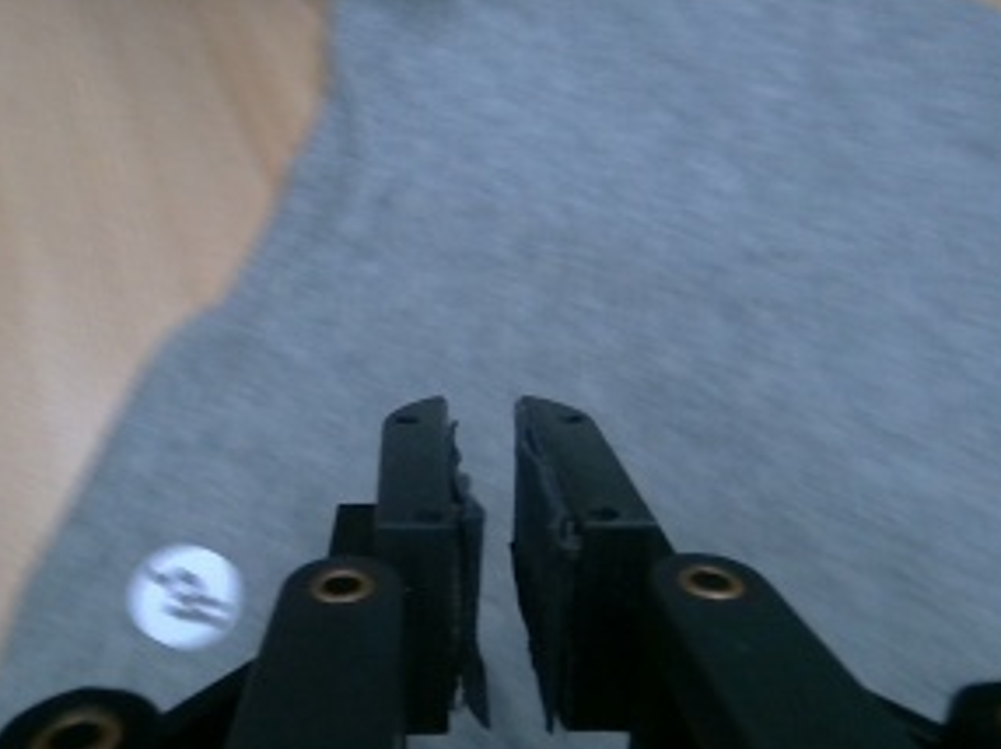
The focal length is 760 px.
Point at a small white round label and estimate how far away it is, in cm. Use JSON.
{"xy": [180, 596], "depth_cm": 13.9}
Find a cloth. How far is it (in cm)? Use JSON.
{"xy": [764, 253], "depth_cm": 16.9}
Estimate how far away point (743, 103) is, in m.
0.193
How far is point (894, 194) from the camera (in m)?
0.175
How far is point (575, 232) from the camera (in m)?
0.175
